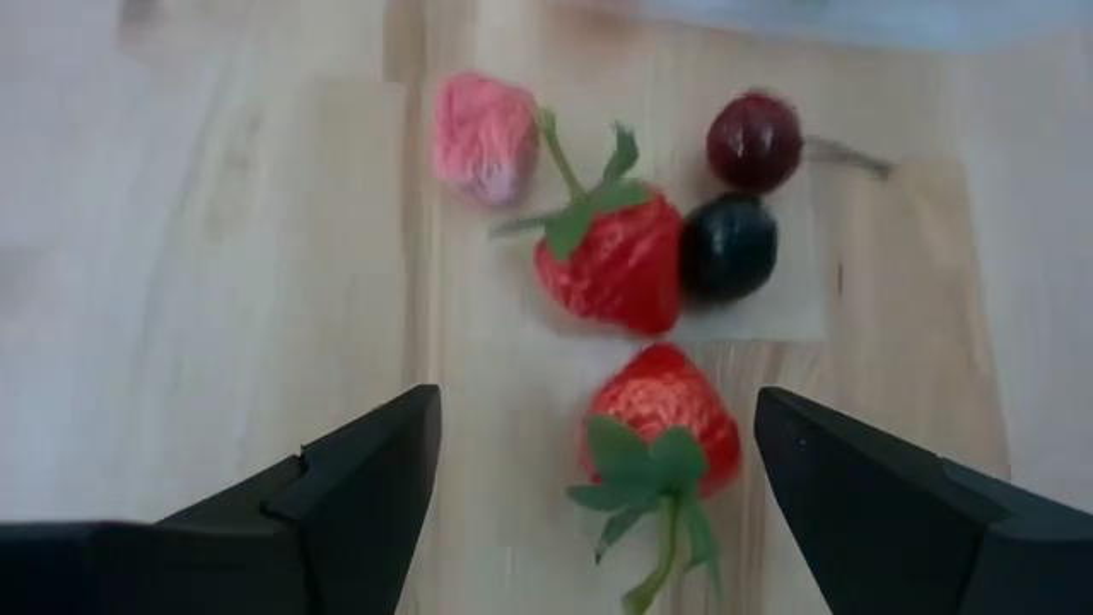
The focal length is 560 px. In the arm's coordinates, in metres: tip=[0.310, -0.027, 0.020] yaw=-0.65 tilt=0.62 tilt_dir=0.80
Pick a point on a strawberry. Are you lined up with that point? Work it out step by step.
Strawberry: at (665, 415)
Where the gripper would land if it went straight down: (602, 410)
Error right in the image ≈ 0.010 m
Error up in the image ≈ -0.001 m
Image right, in the arm's axes = (cos(yaw), sin(yaw)) = (cos(-0.65), sin(-0.65)) = (0.796, -0.605)
Image up, in the arm's axes = (-sin(yaw), cos(yaw)) = (0.605, 0.796)
Move = error right * image right + error up * image up = 0.010 * (0.796, -0.605) + (-0.001) * (0.605, 0.796) = (0.007, -0.007) m
Target = tip + move = (0.310, -0.027) + (0.007, -0.007) = (0.317, -0.034) m
Distance to move = sqrt(0.007^2 + (-0.007)^2) = 0.010 m
Lined up (within 0.02 m)? 0.010 < 0.02, so yes
